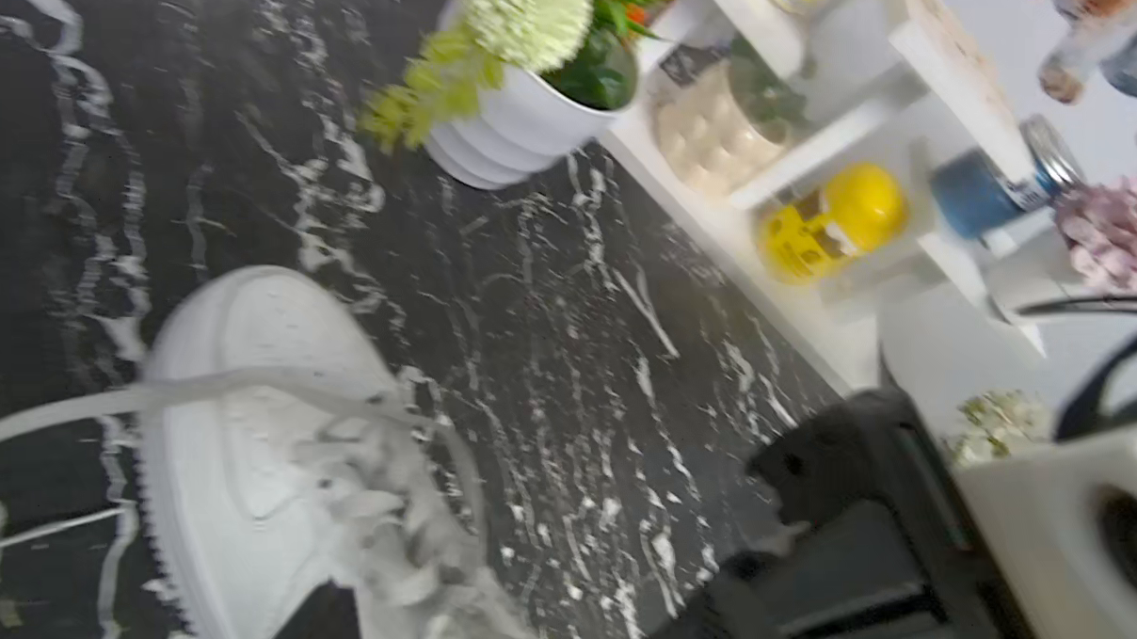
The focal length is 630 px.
The distance between the lens and the yellow can at [845, 218] is 21.5 in.
The distance between the lens and the white flower pot at [1033, 274] is 18.6 in.
The width of the yellow can at [845, 218] is 2.6 in.
